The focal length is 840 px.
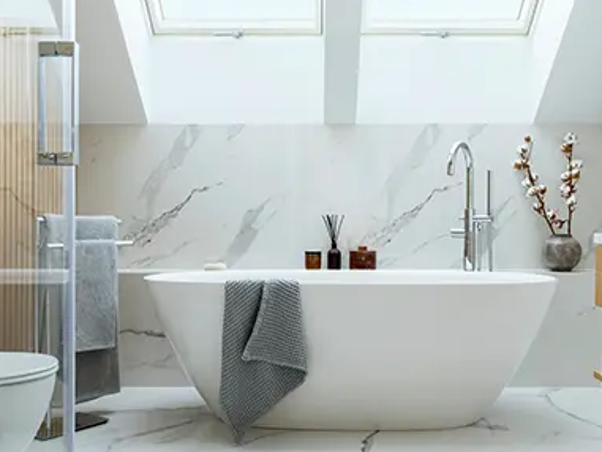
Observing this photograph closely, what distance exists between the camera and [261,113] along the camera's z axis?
4.42 meters

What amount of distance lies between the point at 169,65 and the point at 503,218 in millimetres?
1909

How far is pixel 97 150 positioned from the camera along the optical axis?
440 cm

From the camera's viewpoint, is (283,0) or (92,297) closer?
(92,297)

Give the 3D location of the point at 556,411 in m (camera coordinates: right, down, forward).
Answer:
(1.11, 0.81, 3.59)

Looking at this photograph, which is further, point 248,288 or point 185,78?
point 185,78

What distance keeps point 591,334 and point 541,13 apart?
1613 mm

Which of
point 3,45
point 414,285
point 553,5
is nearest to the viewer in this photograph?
point 3,45

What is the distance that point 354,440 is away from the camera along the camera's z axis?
320 centimetres

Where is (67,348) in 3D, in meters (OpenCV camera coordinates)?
(-0.45, 0.24, 1.66)

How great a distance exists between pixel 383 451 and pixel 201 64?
231 centimetres

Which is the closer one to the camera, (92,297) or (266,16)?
(92,297)

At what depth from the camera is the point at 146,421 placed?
3529 mm

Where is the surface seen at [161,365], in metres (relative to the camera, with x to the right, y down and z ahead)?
(-0.68, 0.69, 4.18)

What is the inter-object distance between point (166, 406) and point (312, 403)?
0.85 meters

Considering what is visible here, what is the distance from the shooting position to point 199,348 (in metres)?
3.27

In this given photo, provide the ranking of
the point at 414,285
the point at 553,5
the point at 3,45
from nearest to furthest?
the point at 3,45, the point at 414,285, the point at 553,5

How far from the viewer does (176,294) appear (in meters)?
3.28

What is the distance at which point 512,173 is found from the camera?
4288 millimetres

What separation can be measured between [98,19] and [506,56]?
2042 mm

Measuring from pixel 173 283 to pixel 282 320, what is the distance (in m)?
0.45

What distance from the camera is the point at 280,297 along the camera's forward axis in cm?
317

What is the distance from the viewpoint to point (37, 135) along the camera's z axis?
61.0 inches
